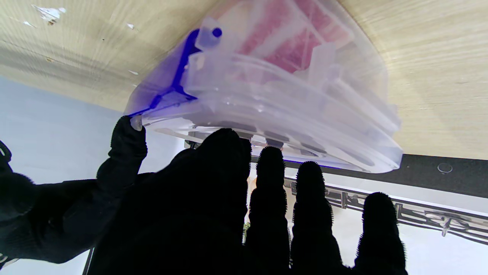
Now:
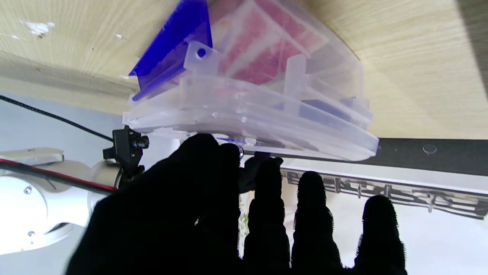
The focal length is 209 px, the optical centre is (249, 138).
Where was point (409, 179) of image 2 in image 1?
[422, 199]
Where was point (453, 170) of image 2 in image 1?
[469, 192]
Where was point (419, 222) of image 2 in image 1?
[432, 246]
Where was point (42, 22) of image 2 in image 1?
[54, 7]
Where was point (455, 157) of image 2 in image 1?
[473, 178]
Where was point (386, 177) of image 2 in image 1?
[396, 194]
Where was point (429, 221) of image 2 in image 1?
[442, 245]
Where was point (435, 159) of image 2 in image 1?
[451, 179]
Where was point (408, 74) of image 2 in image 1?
[435, 83]
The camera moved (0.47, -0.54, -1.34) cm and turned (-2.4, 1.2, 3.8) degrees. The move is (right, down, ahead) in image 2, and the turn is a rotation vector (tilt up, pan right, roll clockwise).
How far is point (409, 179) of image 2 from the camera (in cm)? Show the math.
Match in image 1: (422, 199)
Lens distortion: small
With the camera's turn undone = (422, 199) rotated by (2.4, -1.2, -3.8) degrees = (416, 178)
Parallax in x = 416 - 409 = 7 px, too small to triangulate
Depth by eye ≈ 42.9 cm
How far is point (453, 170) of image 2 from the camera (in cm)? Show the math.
Match in image 1: (469, 192)
Lens distortion: too large to triangulate
Depth by eye ≈ 38.6 cm
